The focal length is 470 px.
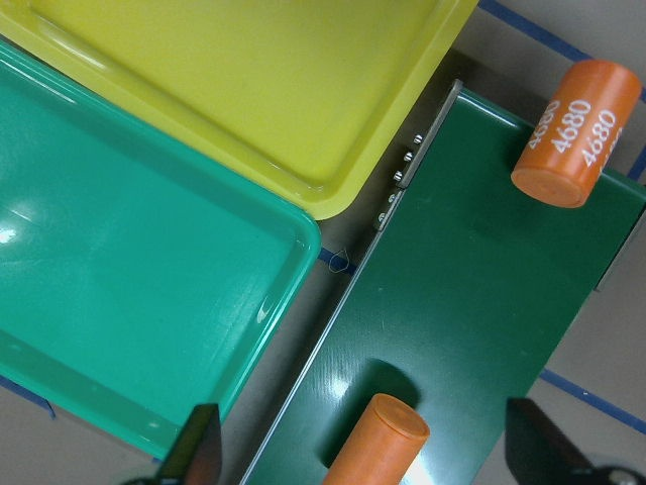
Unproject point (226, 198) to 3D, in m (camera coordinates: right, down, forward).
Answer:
(-0.081, -0.036, 0.385)

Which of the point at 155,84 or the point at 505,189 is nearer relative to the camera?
the point at 505,189

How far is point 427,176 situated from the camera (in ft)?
1.051

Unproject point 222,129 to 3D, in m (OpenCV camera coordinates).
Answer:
(-0.084, -0.092, 0.384)

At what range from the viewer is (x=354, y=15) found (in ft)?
1.212

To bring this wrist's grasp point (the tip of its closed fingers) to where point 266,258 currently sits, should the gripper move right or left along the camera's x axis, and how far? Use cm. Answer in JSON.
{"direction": "left", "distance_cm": 6.1}

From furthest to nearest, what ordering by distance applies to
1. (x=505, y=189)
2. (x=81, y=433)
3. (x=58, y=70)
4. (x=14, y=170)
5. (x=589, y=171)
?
1. (x=81, y=433)
2. (x=14, y=170)
3. (x=58, y=70)
4. (x=505, y=189)
5. (x=589, y=171)

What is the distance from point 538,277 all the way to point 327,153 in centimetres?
18.6

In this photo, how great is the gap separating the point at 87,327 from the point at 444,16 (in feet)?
1.274

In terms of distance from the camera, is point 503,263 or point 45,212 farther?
point 45,212

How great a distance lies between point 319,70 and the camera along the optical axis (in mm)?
376

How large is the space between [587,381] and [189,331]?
0.351 meters

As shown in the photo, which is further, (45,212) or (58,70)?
(45,212)

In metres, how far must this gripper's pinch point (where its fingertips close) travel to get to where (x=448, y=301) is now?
0.188

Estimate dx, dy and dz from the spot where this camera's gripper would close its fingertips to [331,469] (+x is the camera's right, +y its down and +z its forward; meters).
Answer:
(-0.007, 0.109, 0.185)

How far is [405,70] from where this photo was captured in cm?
36.4

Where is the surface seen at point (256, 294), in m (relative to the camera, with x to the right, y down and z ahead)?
(-0.058, 0.044, 0.402)

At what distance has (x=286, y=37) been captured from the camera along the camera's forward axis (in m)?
0.373

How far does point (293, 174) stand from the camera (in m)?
0.386

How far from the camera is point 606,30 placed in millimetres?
368

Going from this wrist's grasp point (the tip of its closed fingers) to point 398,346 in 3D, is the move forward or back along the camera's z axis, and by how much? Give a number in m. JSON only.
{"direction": "forward", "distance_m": 0.178}

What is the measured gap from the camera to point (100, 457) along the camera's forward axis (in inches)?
17.00

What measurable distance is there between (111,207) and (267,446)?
0.759ft

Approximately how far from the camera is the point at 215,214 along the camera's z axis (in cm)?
39.2

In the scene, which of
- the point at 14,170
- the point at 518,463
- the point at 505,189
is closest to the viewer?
the point at 518,463

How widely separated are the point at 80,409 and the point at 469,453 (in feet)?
1.053

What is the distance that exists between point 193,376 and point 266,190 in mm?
182
